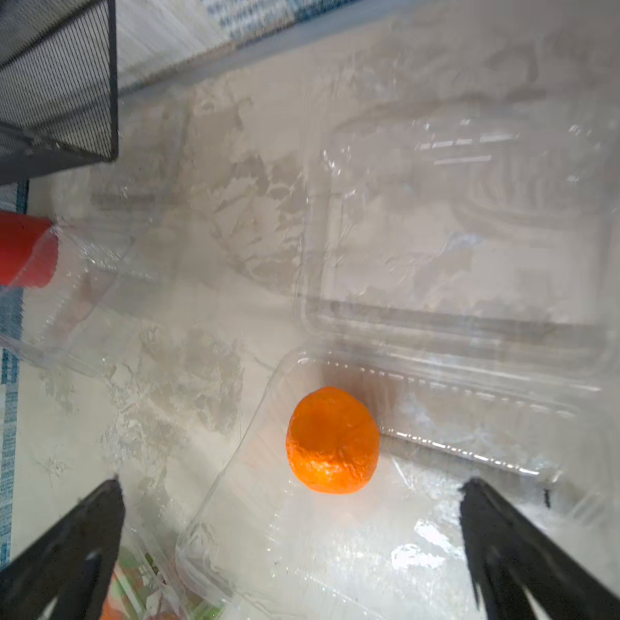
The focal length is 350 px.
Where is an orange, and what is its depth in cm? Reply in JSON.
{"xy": [334, 435], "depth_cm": 20.5}
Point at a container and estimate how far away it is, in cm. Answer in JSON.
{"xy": [461, 300], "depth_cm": 20.8}
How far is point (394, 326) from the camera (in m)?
0.228
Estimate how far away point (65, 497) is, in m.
0.437
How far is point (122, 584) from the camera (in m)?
0.301
